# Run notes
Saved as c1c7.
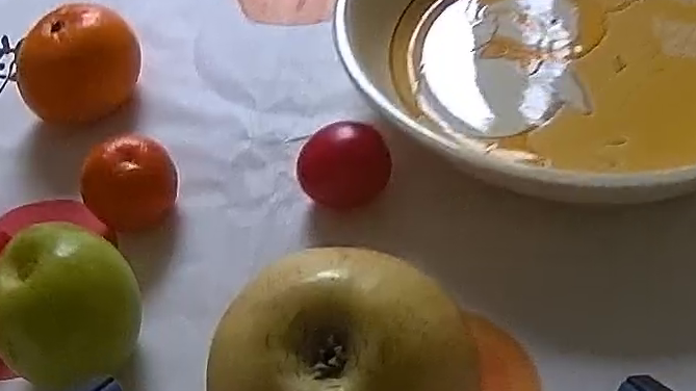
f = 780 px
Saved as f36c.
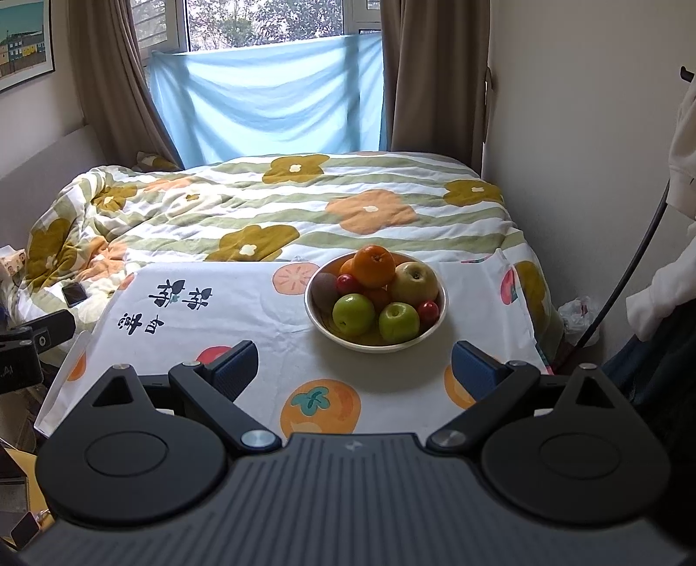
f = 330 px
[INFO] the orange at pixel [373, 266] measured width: 6.0 cm.
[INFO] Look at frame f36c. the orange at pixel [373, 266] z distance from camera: 42.1 cm.
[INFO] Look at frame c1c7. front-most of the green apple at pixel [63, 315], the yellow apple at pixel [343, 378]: The yellow apple.
